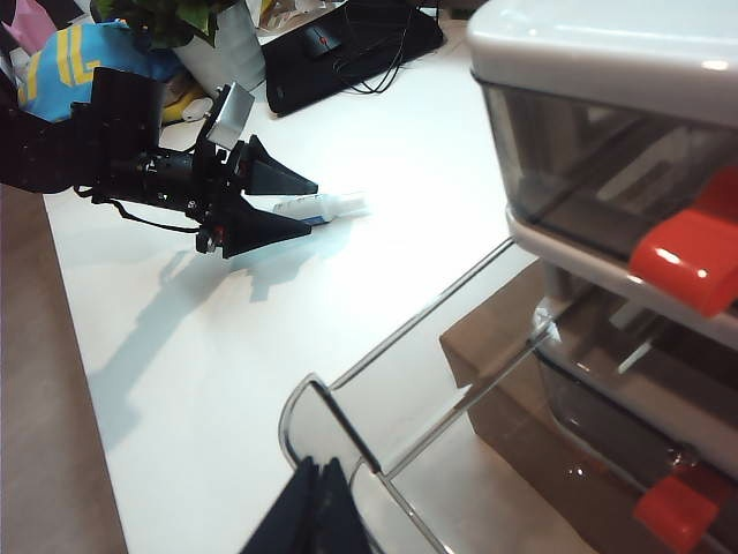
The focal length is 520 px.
Please tell me the depth of the spot at pixel (x=97, y=77) as seen from the camera. Answer in millimeters. -> 463
Find out if the spot at pixel (x=24, y=240) is farther than 7300 mm from the camera
Yes or no? -> No
distance the spot at pixel (x=502, y=480) and the spot at pixel (x=24, y=240)
Answer in millimeters. -> 3446
